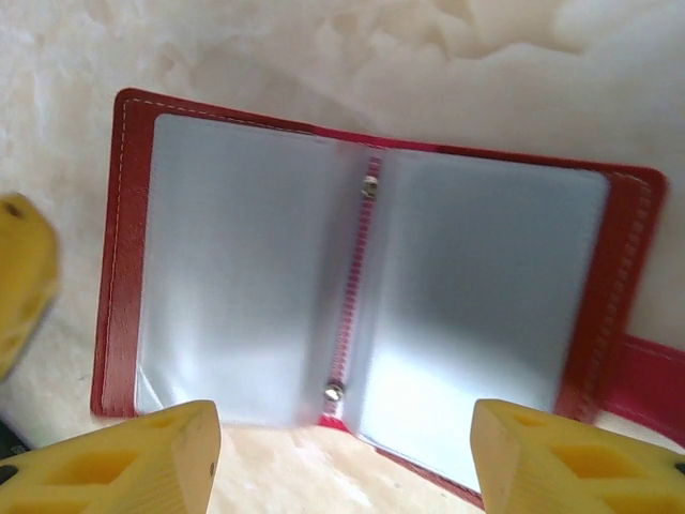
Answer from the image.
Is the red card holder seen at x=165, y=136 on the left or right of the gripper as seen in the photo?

Left.

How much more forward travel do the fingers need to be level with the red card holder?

5.8 centimetres.

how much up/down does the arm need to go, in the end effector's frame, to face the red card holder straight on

Up 5.2 centimetres.

